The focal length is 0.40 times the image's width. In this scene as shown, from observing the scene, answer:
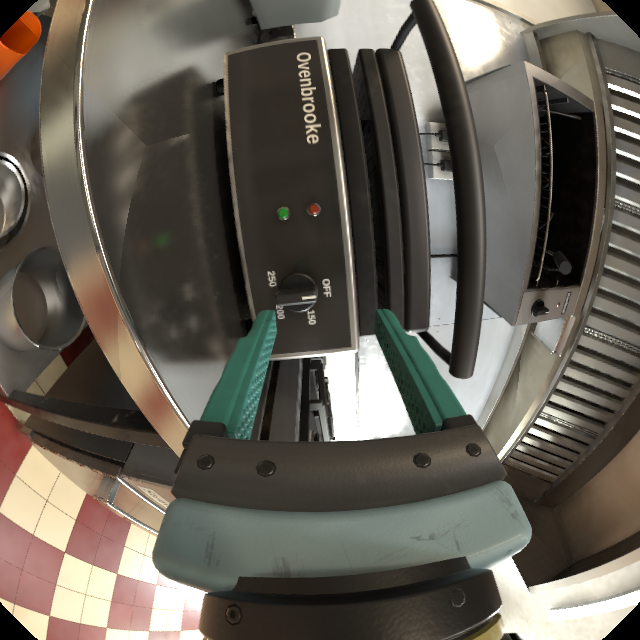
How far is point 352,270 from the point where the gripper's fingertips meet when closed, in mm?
106

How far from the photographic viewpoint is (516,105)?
0.291 meters

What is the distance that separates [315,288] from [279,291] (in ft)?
0.113

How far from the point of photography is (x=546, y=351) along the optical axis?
0.784m

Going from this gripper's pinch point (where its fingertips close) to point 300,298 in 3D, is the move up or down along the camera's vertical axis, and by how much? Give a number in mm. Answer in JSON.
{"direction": "up", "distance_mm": 20}

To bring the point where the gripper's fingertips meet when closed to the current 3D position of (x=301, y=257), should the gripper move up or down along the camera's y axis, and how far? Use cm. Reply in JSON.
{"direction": "up", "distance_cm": 6.3}

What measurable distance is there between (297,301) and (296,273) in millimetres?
31

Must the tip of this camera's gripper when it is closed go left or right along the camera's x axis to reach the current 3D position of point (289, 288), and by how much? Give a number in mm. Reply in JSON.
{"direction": "left", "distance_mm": 34}

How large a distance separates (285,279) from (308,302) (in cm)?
3.5

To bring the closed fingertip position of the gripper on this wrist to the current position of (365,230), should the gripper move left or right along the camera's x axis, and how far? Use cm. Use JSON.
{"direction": "right", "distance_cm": 4.4}

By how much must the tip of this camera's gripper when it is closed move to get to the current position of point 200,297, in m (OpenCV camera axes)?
(-0.102, -0.019, 0.028)

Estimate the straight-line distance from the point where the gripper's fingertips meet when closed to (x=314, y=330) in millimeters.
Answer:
110

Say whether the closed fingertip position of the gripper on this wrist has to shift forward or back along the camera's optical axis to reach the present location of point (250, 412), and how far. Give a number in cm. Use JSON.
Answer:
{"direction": "back", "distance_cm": 7.4}

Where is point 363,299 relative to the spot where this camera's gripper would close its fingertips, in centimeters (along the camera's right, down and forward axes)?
(4.4, -2.3, 11.3)

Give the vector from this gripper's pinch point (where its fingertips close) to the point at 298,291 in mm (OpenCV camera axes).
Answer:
(-23, -27, 65)

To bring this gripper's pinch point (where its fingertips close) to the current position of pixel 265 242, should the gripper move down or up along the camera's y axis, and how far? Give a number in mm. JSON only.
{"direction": "up", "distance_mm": 78}

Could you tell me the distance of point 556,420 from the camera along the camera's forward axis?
81.4 cm

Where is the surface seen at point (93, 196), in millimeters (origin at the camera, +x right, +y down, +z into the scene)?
(-107, -58, 78)

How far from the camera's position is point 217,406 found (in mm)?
83

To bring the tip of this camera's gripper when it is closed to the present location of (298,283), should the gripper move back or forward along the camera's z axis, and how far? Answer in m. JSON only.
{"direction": "forward", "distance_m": 0.081}
